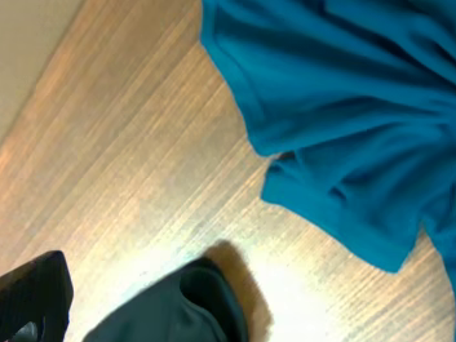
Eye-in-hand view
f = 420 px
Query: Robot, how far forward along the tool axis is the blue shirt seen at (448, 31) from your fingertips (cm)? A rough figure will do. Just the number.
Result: 21
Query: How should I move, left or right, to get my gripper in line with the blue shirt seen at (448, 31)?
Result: right
